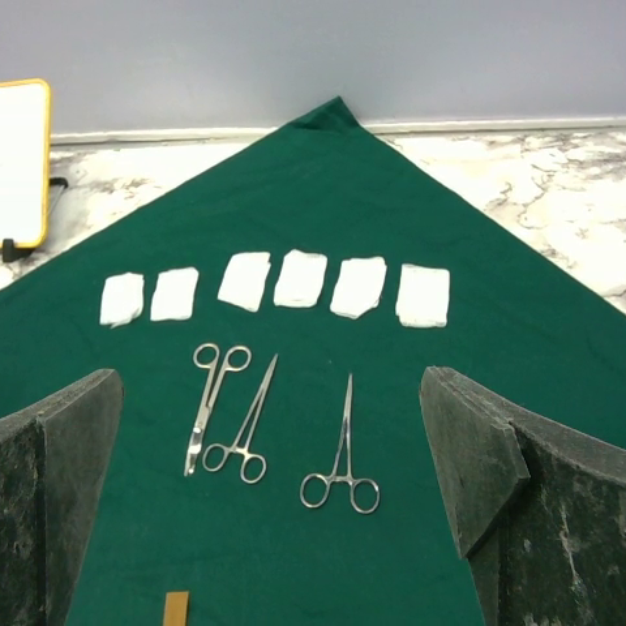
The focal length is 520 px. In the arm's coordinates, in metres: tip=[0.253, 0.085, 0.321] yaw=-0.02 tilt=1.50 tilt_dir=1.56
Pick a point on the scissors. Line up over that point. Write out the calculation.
Scissors: pixel (347, 476)
Where the gripper would land: (357, 566)
Offset right in the image ≈ -0.002 m
Offset up in the image ≈ 0.069 m
Image right, in the arm's axes = (cos(yaw), sin(yaw)) = (cos(-0.02), sin(-0.02)) = (1.000, -0.020)
Image up, in the arm's axes = (-sin(yaw), cos(yaw)) = (0.020, 1.000)
Move = offset right × image right + offset up × image up = -0.002 × (1.000, -0.020) + 0.069 × (0.020, 1.000) = (-0.001, 0.069) m
Target = tip + move = (0.253, 0.085) + (-0.001, 0.069) = (0.252, 0.154) m
Distance to move = √((-0.001)² + 0.069²) = 0.069 m
Already lined up (within 0.02 m)? 0.069 ≥ 0.02, so no
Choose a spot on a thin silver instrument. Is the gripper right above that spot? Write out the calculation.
Thin silver instrument: pixel (217, 372)
Where the gripper would land: (357, 566)
Offset right in the image ≈ -0.125 m
Offset up in the image ≈ 0.184 m
Image right, in the arm's axes = (cos(yaw), sin(yaw)) = (cos(-0.02), sin(-0.02)) = (1.000, -0.020)
Image up, in the arm's axes = (-sin(yaw), cos(yaw)) = (0.020, 1.000)
Move = offset right × image right + offset up × image up = -0.125 × (1.000, -0.020) + 0.184 × (0.020, 1.000) = (-0.121, 0.186) m
Target = tip + move = (0.253, 0.085) + (-0.121, 0.186) = (0.132, 0.271) m
Distance to move = √((-0.121)² + 0.186²) = 0.222 m
Lined up (within 0.02 m)? 0.222 ≥ 0.02, so no
